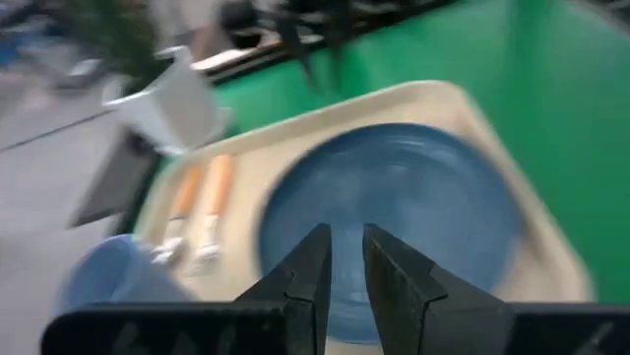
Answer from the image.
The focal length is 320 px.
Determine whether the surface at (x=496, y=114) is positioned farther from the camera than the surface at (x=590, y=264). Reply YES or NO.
YES.
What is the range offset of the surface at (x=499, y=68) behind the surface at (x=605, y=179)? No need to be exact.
The gap is 22 centimetres.
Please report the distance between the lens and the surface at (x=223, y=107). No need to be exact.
Roughly 72 centimetres from the viewpoint.
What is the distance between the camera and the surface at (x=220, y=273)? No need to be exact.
Looks like 43 centimetres.
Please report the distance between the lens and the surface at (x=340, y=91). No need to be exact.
Looks like 71 centimetres.
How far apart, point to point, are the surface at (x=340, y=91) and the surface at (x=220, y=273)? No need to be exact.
Straight line: 46 centimetres.
